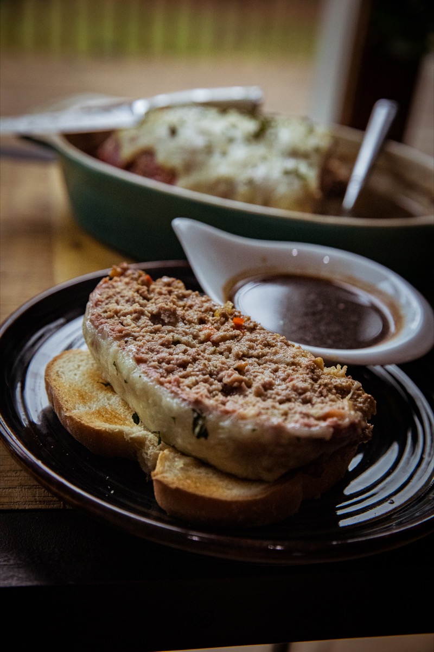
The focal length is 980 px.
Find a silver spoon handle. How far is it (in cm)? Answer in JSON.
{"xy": [369, 148], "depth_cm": 74.6}
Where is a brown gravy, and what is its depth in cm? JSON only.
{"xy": [314, 309], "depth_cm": 53.5}
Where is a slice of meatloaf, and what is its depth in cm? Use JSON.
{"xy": [219, 377], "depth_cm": 42.3}
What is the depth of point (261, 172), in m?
0.657
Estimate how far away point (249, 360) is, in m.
0.440
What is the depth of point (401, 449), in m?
0.448
